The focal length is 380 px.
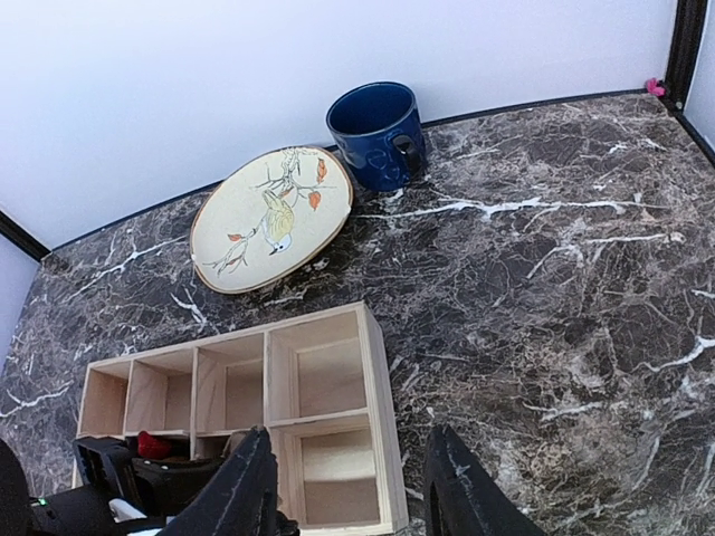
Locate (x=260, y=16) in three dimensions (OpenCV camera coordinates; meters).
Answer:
(-0.092, -0.269, 0.341)

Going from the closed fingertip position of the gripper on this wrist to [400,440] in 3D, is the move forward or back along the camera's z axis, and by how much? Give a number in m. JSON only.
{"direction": "forward", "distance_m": 0.169}

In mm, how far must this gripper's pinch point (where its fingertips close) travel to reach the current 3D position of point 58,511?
162

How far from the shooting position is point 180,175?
1.722 ft

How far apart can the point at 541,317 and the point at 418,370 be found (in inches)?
4.20

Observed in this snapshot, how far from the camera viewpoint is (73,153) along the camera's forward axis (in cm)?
47.2

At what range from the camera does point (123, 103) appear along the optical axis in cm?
41.3

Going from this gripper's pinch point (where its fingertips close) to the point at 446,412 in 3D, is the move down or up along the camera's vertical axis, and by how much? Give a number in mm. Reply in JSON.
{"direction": "down", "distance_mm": 54}

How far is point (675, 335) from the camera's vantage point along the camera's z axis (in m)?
0.223

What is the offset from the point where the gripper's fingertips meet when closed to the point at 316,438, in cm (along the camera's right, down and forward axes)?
(-2.4, 8.1, 18.5)

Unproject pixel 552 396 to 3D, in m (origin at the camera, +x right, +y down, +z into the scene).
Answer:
(0.149, 0.094, 0.241)

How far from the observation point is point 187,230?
48.2cm

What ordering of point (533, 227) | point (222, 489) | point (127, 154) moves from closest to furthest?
point (222, 489)
point (533, 227)
point (127, 154)

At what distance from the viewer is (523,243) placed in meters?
0.315

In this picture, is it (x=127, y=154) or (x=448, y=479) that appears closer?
(x=448, y=479)

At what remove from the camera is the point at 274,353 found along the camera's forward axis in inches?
11.03

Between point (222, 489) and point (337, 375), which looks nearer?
point (222, 489)

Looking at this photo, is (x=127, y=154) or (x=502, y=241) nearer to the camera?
(x=502, y=241)

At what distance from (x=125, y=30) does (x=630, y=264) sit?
1.876ft

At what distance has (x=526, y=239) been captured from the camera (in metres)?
0.316

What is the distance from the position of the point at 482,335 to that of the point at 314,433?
5.90 inches

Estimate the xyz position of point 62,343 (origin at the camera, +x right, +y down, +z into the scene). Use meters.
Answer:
(-0.431, 0.113, 0.460)

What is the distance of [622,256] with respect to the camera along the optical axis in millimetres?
273

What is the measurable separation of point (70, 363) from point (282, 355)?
14.50 inches

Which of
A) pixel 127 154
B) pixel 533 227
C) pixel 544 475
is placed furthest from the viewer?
pixel 127 154

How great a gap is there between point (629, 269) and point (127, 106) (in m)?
0.593

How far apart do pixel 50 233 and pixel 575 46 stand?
0.955 m
